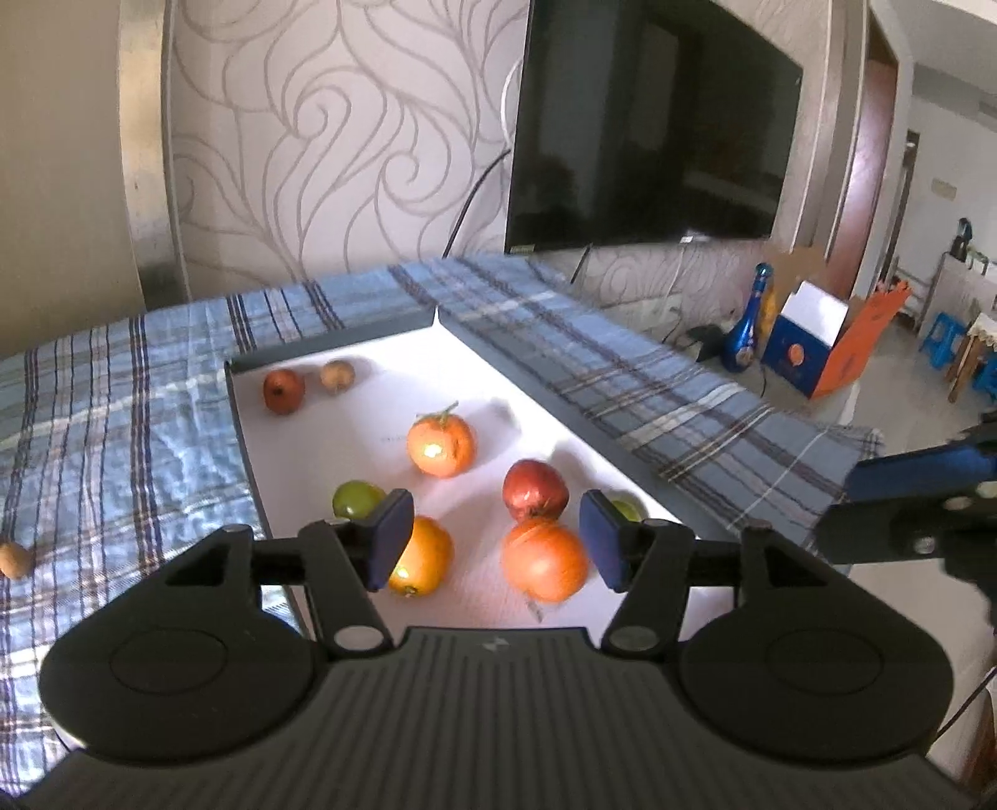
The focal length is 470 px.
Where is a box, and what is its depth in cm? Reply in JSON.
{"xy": [810, 348], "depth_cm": 109.8}
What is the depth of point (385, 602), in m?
0.193
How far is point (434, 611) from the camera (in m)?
0.192
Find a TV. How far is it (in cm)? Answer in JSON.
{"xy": [648, 124], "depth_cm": 68.1}
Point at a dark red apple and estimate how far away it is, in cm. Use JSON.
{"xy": [535, 488], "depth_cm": 22.4}
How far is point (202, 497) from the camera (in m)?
0.235
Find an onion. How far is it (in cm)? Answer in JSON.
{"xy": [543, 558], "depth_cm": 18.8}
